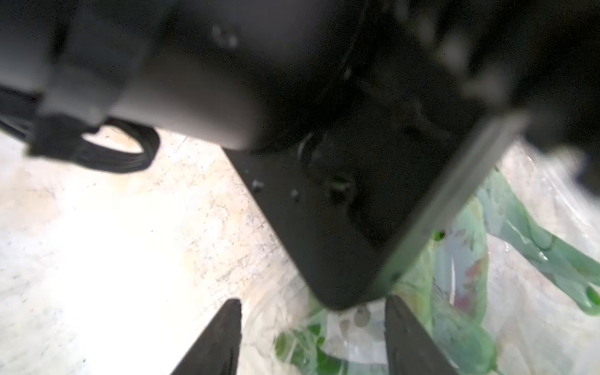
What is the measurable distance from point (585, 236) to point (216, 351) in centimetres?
29.7

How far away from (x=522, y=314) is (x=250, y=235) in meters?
0.204

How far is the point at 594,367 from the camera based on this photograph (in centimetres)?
22.3

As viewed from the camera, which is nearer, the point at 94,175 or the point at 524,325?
the point at 94,175

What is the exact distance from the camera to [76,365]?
0.511ft

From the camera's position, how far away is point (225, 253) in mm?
171

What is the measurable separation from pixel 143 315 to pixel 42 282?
5.0cm

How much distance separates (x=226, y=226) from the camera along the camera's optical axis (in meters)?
0.171

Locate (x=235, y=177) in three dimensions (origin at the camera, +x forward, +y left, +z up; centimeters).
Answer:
(17.3, 3.8, 0.7)

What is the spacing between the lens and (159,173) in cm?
16.4

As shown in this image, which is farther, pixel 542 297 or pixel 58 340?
pixel 542 297

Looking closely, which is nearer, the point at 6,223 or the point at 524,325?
the point at 6,223

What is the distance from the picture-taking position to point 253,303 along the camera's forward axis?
17.3 cm

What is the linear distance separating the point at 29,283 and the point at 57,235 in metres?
0.023

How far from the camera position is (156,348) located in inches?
6.41

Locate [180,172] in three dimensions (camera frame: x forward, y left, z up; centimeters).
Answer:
(16.7, 6.8, 0.9)

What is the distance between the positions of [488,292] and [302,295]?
135mm

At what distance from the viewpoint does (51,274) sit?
154 millimetres

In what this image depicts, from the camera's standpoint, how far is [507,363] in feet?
0.676

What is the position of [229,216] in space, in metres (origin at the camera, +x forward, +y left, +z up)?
(0.172, 0.041, -0.015)

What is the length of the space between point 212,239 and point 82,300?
0.067m
